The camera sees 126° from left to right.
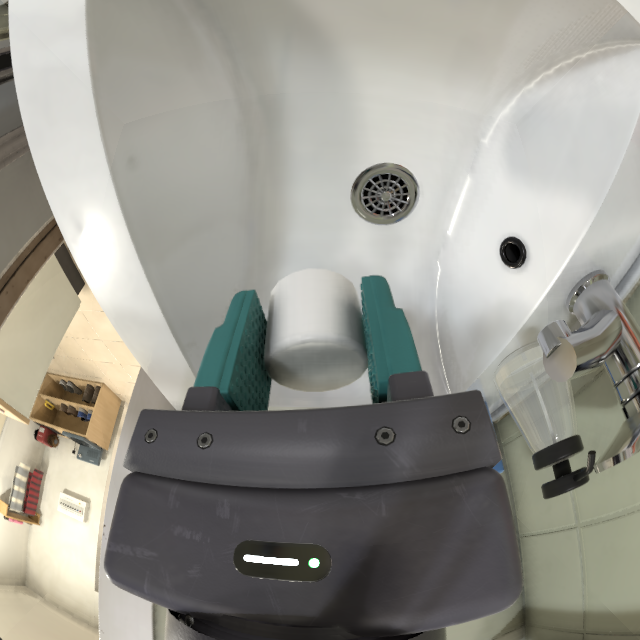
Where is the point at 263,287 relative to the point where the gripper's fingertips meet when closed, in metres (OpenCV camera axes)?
(-0.056, -0.032, 0.166)

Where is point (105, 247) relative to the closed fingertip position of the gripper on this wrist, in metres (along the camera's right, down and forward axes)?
(-0.133, -0.044, 0.014)

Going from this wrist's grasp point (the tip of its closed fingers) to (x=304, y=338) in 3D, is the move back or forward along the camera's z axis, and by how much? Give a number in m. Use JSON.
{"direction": "back", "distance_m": 0.027}

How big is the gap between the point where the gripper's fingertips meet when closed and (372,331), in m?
0.044

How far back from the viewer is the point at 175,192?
161 millimetres

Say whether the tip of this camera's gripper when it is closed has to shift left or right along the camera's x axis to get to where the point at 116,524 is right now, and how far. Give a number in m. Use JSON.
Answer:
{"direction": "left", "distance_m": 0.047}

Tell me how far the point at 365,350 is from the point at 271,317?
42mm

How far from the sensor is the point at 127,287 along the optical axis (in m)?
0.172

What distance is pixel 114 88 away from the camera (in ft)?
0.276

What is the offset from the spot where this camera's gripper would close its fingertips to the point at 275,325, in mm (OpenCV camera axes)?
(-15, 4, -16)

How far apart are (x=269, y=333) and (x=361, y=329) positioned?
1.50 inches

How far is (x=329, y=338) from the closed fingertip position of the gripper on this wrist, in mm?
29

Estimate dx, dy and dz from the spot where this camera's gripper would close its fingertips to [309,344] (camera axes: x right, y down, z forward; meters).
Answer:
(-0.001, 0.011, -0.026)

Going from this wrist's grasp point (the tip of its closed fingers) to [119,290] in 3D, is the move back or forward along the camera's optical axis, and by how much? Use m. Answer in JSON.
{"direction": "forward", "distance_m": 0.042}

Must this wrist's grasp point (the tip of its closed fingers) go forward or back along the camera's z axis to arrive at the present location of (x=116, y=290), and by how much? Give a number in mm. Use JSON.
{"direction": "forward", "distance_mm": 42}

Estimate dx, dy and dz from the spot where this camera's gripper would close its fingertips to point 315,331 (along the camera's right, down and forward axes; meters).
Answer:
(0.001, 0.006, -0.026)

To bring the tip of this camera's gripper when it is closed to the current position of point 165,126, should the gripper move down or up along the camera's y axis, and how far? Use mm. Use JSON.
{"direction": "up", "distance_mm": 112}

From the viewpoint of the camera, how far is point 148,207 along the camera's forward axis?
14.6cm

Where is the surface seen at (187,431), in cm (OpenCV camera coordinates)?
(-3.4, 2.9, 6.6)

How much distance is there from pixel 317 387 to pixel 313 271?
0.173ft
